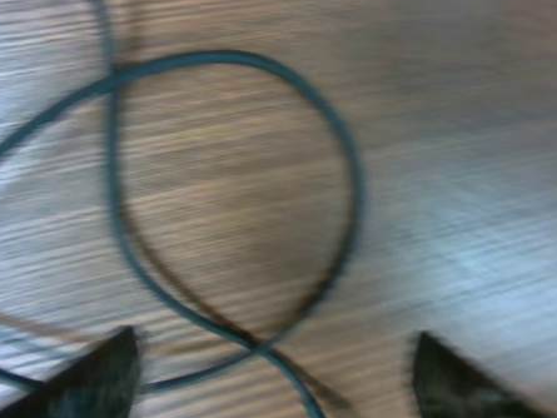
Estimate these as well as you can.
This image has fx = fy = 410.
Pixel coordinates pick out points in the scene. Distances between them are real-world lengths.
Distance from point 70,274 to point 431,314? Answer: about 0.157 m
Is point 207,373 in front of point 54,28, as seen from the camera? Return a boolean. Answer: false
How far away does point 1,322 sit from the point where this was shot? Answer: about 0.149 m
Estimate the true distance between point 542,31 and point 207,373. Answer: about 0.199 m
What distance is point 70,274 from the camera at? Answer: about 0.150 m
